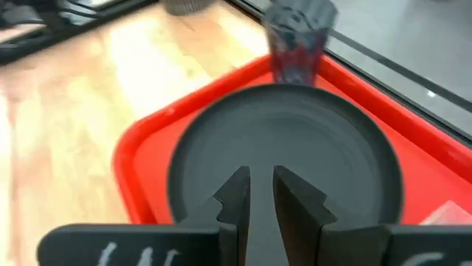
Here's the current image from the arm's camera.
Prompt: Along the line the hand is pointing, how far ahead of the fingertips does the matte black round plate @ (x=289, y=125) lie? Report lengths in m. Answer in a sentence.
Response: For the fingertips to be even with the matte black round plate @ (x=289, y=125), the arm must advance 0.209 m.

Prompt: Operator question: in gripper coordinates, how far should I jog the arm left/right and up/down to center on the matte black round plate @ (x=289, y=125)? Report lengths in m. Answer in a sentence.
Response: To center the matte black round plate @ (x=289, y=125) on the tool axis, the gripper moves 0.060 m right and 0.048 m down.

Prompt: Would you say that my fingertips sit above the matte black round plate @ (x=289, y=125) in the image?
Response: No.

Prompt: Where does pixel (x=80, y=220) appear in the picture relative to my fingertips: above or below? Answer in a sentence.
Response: Pixel (x=80, y=220) appears below the fingertips in the picture.

